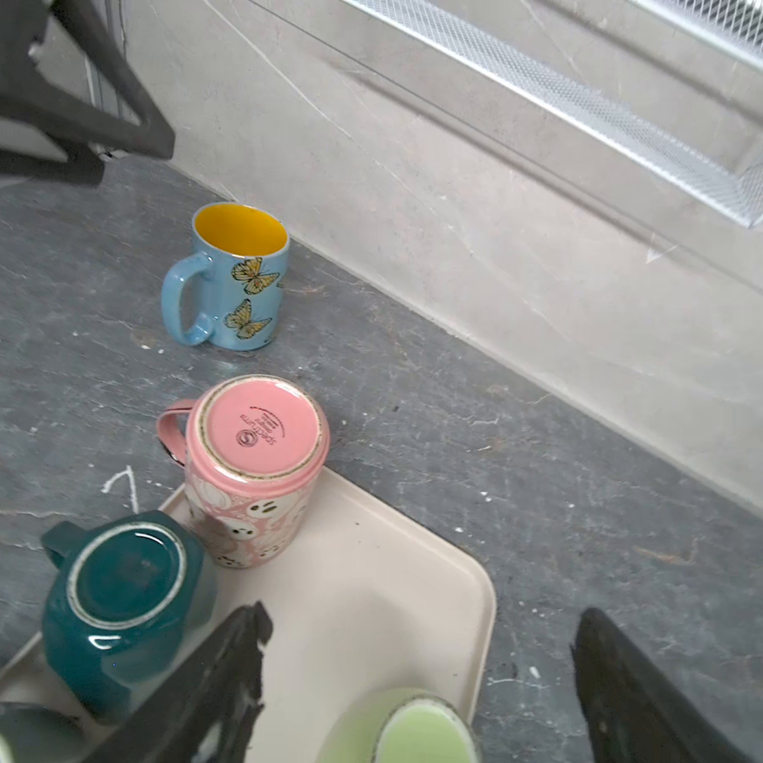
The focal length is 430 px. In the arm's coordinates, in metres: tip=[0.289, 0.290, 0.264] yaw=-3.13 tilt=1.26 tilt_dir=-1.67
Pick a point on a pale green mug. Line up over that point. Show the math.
Pale green mug: at (398, 727)
Going straight down, the gripper lands at: (281, 760)
Gap right in the picture ≈ 0.044 m
Gap up in the picture ≈ 0.003 m
Picture right, in the arm's axes = (cos(yaw), sin(yaw)) = (cos(-3.13), sin(-3.13)) = (-1.000, -0.012)
Picture up, in the arm's axes = (-sin(yaw), cos(yaw)) = (0.012, -1.000)
Move = gap right × picture right + gap up × picture up = 0.044 × (-1.000, -0.012) + 0.003 × (0.012, -1.000) = (-0.044, -0.004) m
Target = tip + move = (0.289, 0.290) + (-0.044, -0.004) = (0.245, 0.286) m
Length of the move = √((-0.044)² + (-0.004)²) = 0.044 m
Lined up to begin with (within 0.02 m)? 0.044 ≥ 0.02, so no
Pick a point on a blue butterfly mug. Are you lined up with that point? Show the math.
Blue butterfly mug: at (233, 268)
Going straight down, the gripper lands at: (281, 760)
Gap right in the picture ≈ -0.118 m
Gap up in the picture ≈ 0.307 m
Picture right, in the arm's axes = (cos(yaw), sin(yaw)) = (cos(-3.13), sin(-3.13)) = (-1.000, -0.012)
Picture up, in the arm's axes = (-sin(yaw), cos(yaw)) = (0.012, -1.000)
Move = gap right × picture right + gap up × picture up = -0.118 × (-1.000, -0.012) + 0.307 × (0.012, -1.000) = (0.122, -0.306) m
Target = tip + move = (0.289, 0.290) + (0.122, -0.306) = (0.411, -0.016) m
Length of the move = √(0.122² + (-0.306)²) = 0.329 m
Lined up (within 0.02 m)? 0.329 ≥ 0.02, so no
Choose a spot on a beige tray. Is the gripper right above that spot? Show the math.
Beige tray: at (378, 599)
Going straight down, the gripper lands at: (281, 760)
Gap right in the picture ≈ 0.055 m
Gap up in the picture ≈ 0.094 m
Picture right, in the arm's axes = (cos(yaw), sin(yaw)) = (cos(-3.13), sin(-3.13)) = (-1.000, -0.012)
Picture up, in the arm's axes = (-sin(yaw), cos(yaw)) = (0.012, -1.000)
Move = gap right × picture right + gap up × picture up = 0.055 × (-1.000, -0.012) + 0.094 × (0.012, -1.000) = (-0.054, -0.095) m
Target = tip + move = (0.289, 0.290) + (-0.054, -0.095) = (0.235, 0.195) m
Length of the move = √((-0.054)² + (-0.095)²) = 0.109 m
Lined up (within 0.02 m)? 0.109 ≥ 0.02, so no
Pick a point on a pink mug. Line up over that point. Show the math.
Pink mug: at (250, 449)
Going straight down, the gripper lands at: (281, 760)
Gap right in the picture ≈ -0.059 m
Gap up in the picture ≈ 0.128 m
Picture right, in the arm's axes = (cos(yaw), sin(yaw)) = (cos(-3.13), sin(-3.13)) = (-1.000, -0.012)
Picture up, in the arm's axes = (-sin(yaw), cos(yaw)) = (0.012, -1.000)
Move = gap right × picture right + gap up × picture up = -0.059 × (-1.000, -0.012) + 0.128 × (0.012, -1.000) = (0.061, -0.127) m
Target = tip + move = (0.289, 0.290) + (0.061, -0.127) = (0.350, 0.163) m
Length of the move = √(0.061² + (-0.127)²) = 0.141 m
Lined up to begin with (within 0.02 m)? 0.141 ≥ 0.02, so no
